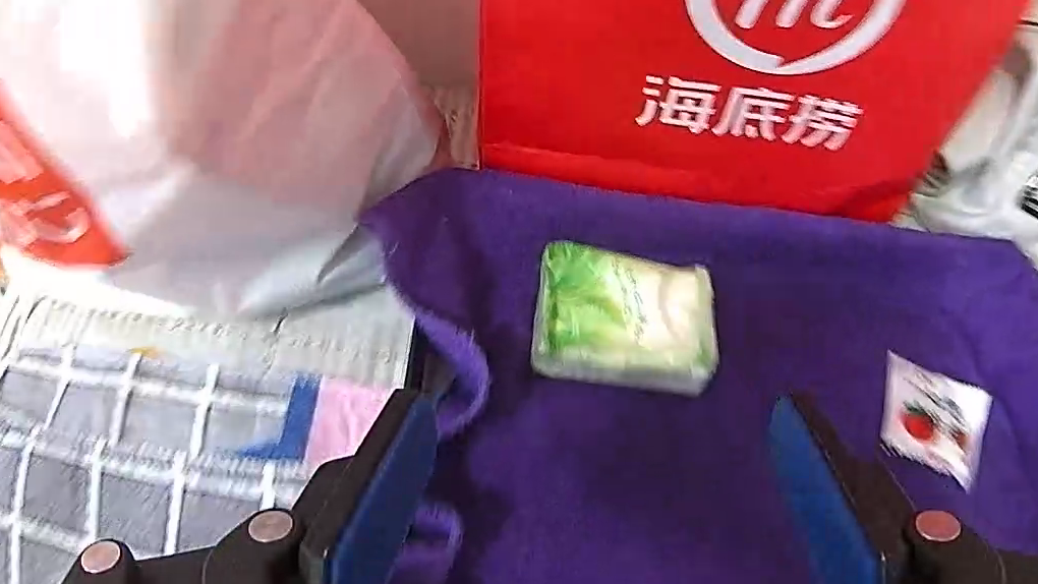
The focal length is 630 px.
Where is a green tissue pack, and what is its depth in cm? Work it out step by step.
Pixel: (616, 316)
Endpoints: (537, 306), (715, 329)
Size in the image = √((715 - 537)² + (329 - 306)²) = 179 px
Real size ≈ 7.5 cm
Distance = focal length × real size / size in the image = 630 × 7.5 / 179 = 26.4 cm
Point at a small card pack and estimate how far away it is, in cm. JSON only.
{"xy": [932, 413], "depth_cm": 27.2}
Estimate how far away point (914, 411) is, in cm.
27.0
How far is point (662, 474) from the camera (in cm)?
24.1
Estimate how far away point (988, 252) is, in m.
0.313
